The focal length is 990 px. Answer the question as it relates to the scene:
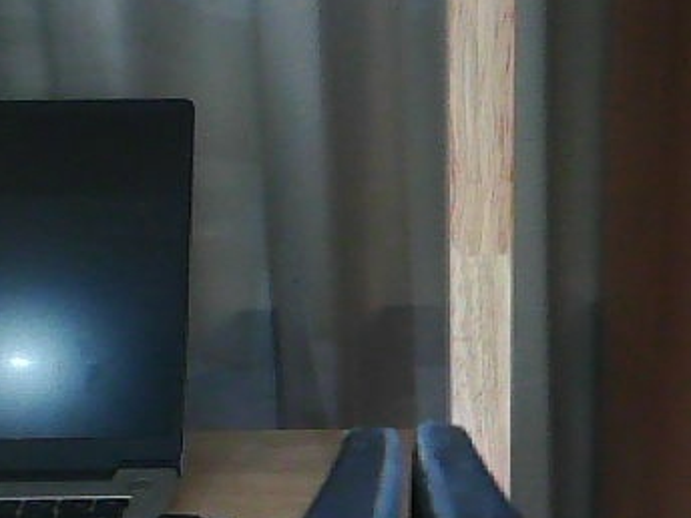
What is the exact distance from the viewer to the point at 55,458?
54.6 cm

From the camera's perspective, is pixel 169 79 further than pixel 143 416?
Yes

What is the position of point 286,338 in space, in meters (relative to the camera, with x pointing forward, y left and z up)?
(0.730, 0.043, -0.058)

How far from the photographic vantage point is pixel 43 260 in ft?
1.87

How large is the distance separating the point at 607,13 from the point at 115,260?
1.164 feet

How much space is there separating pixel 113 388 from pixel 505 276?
326mm

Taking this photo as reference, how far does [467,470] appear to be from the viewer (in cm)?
10.4

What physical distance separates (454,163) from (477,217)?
0.02m

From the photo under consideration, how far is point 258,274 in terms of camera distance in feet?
2.37

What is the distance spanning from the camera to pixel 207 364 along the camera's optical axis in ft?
2.38

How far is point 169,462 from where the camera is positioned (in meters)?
0.57

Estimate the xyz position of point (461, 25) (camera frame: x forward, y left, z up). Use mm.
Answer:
(306, -36, 73)

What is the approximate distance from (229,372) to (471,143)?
45.2 centimetres

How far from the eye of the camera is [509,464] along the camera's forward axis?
0.35 meters

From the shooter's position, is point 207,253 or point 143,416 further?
point 207,253

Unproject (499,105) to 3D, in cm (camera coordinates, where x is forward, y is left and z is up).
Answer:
(30.8, -4.8, 4.8)

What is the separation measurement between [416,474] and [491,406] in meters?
0.22

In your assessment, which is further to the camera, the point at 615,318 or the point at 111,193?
the point at 615,318

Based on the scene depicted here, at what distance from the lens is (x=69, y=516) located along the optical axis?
50.2 centimetres

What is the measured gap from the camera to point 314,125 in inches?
28.22

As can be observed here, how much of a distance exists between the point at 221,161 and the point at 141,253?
145mm
